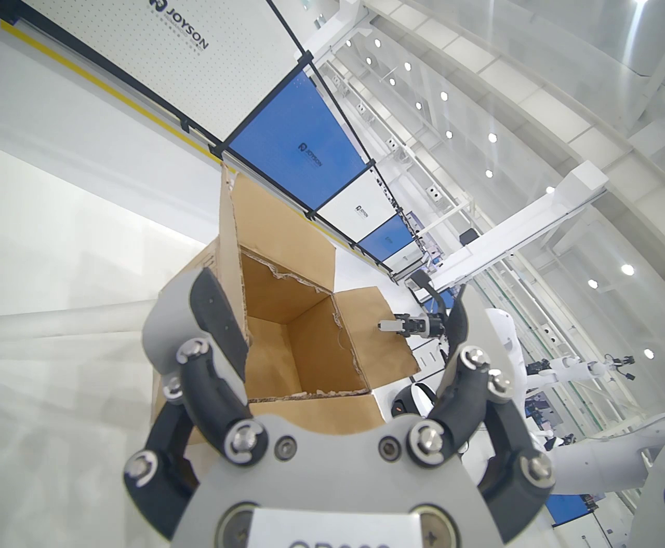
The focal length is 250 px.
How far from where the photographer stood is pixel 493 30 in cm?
418.4

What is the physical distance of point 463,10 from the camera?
4.28 metres

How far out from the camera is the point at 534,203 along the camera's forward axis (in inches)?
184.48

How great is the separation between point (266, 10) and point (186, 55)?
61.9 centimetres

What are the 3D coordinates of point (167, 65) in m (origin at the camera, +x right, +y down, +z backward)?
(-1.165, -1.435, -1.584)

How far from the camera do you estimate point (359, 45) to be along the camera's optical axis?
5.92 m

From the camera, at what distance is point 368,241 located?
13.755 feet

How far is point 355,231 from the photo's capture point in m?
3.87

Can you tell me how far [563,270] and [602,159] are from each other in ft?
8.68

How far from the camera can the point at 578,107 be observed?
12.773ft

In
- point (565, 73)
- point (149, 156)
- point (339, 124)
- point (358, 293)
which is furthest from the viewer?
point (565, 73)

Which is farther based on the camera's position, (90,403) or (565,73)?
(565,73)

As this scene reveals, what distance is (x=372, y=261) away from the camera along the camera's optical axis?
4.75m

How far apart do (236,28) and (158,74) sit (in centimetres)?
62.7

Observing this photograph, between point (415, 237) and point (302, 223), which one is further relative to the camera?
point (415, 237)

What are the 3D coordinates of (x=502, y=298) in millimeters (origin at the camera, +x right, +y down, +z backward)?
(4125, 603, -6100)

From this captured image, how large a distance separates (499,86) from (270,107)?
497.3cm

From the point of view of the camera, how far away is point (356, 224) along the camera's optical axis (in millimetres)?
3736

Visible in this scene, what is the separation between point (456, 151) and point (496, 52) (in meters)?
2.12

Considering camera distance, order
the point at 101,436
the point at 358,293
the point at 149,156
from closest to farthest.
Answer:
the point at 101,436 < the point at 358,293 < the point at 149,156

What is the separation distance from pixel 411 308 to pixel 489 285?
8.429 ft

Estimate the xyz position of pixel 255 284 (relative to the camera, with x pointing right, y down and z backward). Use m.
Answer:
(-0.154, 0.019, -0.469)

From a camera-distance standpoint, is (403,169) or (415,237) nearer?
(415,237)
